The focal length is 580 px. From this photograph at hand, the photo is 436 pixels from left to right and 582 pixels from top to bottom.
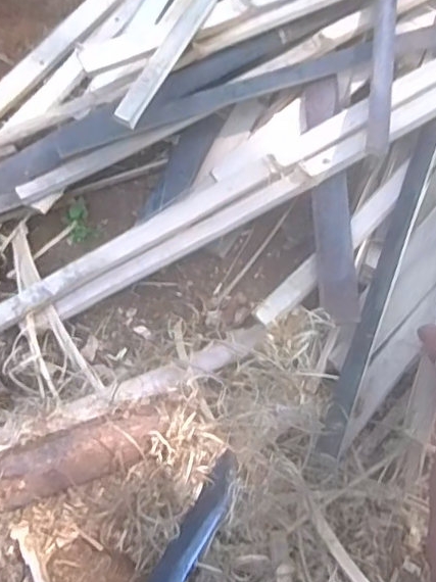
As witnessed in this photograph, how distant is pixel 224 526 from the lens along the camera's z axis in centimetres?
64.9

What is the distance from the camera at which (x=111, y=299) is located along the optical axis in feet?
2.560

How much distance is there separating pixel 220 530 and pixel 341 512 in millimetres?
147

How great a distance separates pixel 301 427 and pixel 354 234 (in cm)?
25.7

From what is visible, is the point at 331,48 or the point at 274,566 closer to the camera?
the point at 274,566

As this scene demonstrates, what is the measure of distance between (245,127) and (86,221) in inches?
10.48

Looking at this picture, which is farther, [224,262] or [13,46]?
[13,46]

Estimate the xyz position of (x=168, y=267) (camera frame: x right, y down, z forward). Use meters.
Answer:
(-0.066, -0.032, 0.795)

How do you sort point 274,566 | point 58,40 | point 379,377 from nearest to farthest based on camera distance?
1. point 274,566
2. point 379,377
3. point 58,40

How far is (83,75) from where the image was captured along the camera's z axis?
85.8 centimetres

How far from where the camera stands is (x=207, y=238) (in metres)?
0.755

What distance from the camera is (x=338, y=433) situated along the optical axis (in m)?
0.641

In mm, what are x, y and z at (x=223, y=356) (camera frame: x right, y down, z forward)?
(7, 84, 741)

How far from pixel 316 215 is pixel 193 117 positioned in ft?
0.689

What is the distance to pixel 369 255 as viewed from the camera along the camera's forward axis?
0.769 metres

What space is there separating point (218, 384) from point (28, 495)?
0.252 meters

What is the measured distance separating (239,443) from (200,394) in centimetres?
7.5

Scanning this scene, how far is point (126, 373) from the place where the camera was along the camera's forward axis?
733 mm

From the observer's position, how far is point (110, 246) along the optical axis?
75.0 centimetres

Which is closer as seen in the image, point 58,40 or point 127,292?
point 127,292

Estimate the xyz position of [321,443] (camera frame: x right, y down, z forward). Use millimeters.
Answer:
(116, 172, 653)

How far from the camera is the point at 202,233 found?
753 mm

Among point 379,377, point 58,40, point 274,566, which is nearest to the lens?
point 274,566
